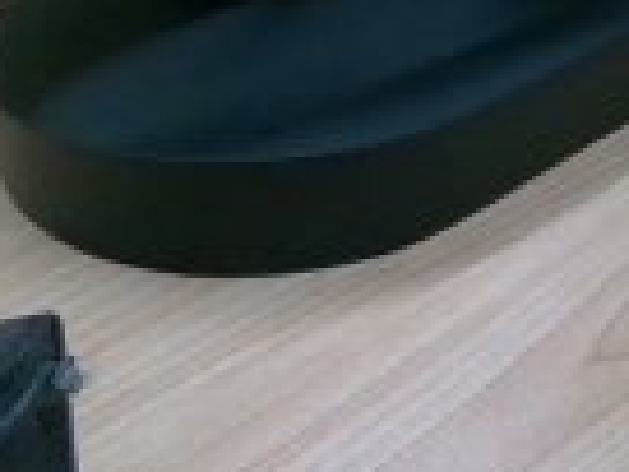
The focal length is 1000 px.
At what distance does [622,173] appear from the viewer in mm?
263

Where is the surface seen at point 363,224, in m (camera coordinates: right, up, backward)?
(0.012, 0.002, -0.233)

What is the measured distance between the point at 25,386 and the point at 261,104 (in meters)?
0.223

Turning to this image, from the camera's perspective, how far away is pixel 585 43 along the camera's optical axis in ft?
1.074

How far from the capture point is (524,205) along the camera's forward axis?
0.254m

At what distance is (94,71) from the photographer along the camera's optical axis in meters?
0.322

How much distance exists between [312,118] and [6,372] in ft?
0.713

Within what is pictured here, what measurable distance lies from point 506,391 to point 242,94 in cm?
14.3

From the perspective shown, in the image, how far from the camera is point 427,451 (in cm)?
18.8

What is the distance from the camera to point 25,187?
0.822 ft

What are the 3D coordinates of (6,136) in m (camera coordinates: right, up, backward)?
(-0.073, 0.023, -0.244)

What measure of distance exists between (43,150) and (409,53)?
13.6 centimetres

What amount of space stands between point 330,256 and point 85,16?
5.39 inches

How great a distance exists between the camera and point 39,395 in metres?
0.086

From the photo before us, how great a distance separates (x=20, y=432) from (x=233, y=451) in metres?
0.112

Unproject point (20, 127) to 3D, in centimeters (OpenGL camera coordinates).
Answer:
(-6.8, 2.5, -23.8)

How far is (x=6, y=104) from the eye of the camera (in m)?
0.290

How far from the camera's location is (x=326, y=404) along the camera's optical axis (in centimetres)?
20.0
